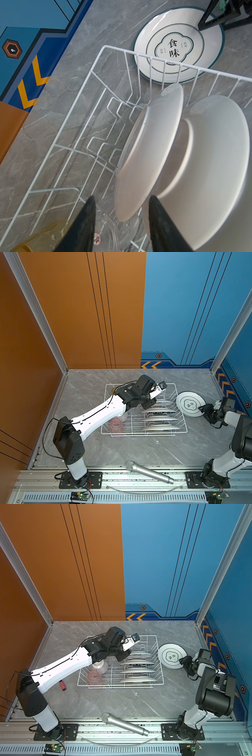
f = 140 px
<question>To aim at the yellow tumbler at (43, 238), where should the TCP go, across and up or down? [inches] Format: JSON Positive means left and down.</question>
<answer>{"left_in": 5.4, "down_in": 7.7}</answer>
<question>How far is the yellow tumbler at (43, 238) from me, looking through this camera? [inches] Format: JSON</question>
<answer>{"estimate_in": 9.9}</answer>
